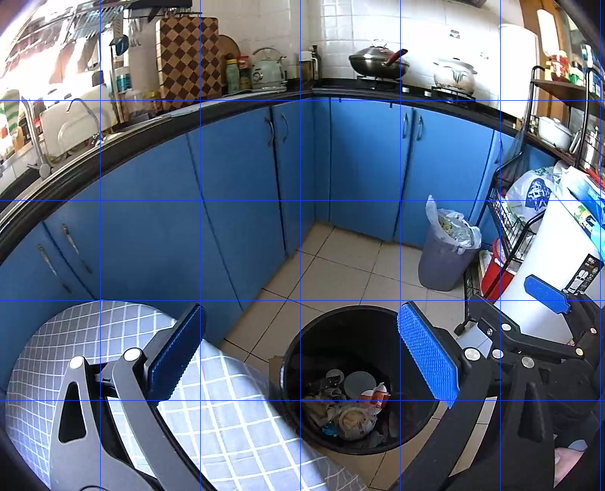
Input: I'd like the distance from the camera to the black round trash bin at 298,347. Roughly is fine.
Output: 30 cm
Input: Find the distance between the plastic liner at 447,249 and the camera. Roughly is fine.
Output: 82 cm
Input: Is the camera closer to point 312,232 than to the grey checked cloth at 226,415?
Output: no
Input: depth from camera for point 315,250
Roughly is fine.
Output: 125 cm
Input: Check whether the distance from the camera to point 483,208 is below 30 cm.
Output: no
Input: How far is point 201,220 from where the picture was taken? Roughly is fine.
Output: 59 cm
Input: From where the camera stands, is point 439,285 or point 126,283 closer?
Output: point 126,283
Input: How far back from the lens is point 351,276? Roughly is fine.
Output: 110 cm
